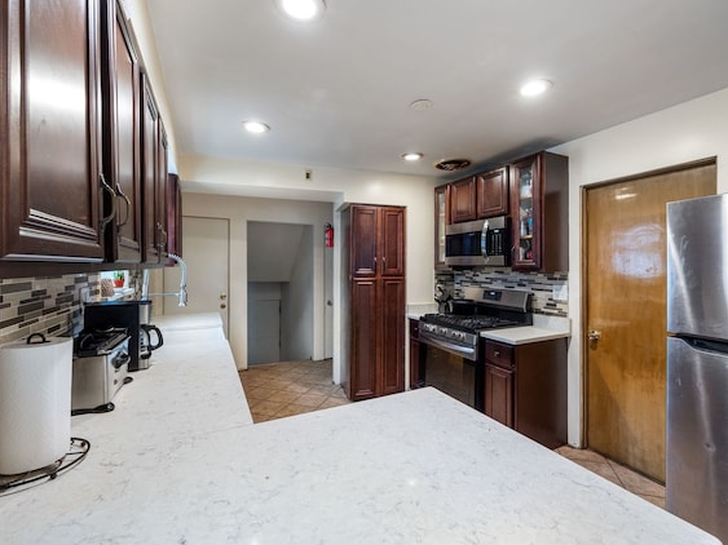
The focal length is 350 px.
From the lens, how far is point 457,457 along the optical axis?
0.88 metres

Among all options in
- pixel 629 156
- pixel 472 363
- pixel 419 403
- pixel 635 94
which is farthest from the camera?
pixel 472 363

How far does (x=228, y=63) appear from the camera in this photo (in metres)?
1.71

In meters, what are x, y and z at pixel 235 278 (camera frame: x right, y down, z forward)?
(-1.60, 0.07, 4.51)

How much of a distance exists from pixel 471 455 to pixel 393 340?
2.74m

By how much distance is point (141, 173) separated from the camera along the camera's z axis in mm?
1145

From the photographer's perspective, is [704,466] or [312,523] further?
[704,466]

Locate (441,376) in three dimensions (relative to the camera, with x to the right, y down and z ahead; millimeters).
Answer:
(697, 925, 3065)

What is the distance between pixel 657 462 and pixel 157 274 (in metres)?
4.92

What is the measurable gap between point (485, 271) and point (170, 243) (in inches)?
107

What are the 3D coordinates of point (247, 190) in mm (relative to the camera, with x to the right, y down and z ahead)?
(-1083, -772, 3349)

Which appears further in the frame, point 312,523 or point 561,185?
point 561,185

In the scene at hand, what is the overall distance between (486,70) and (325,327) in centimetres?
399

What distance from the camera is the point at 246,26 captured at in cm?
144

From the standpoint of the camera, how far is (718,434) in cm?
134

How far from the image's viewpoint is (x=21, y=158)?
439 millimetres

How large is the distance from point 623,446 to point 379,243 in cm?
254

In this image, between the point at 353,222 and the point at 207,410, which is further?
the point at 353,222

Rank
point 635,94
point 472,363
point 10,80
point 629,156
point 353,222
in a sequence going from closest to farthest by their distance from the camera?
point 10,80 < point 635,94 < point 629,156 < point 472,363 < point 353,222

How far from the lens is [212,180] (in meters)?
3.11

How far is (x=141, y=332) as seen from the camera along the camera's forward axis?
77.4 inches

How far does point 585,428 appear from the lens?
254cm

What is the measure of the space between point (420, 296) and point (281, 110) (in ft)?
7.50
